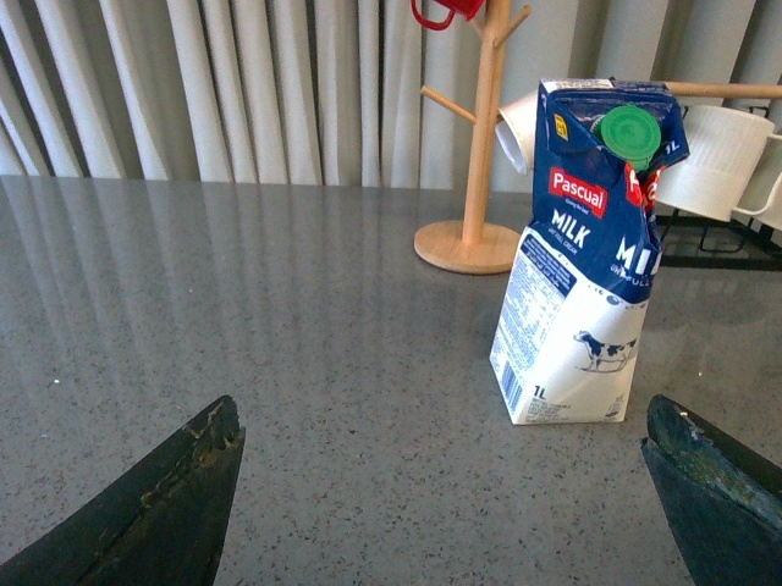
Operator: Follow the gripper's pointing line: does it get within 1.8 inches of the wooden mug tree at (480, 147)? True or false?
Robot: false
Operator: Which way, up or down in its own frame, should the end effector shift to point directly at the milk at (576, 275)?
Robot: down
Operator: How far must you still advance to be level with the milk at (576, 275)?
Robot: 6.2 inches
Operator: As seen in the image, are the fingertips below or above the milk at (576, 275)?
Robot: below
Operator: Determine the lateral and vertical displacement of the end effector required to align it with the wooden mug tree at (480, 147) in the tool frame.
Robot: 3.1 inches right / 1.5 inches down
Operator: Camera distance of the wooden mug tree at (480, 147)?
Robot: 18.8 inches
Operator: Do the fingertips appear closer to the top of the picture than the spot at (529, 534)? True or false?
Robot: true
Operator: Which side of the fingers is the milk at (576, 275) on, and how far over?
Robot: 3.6 inches right
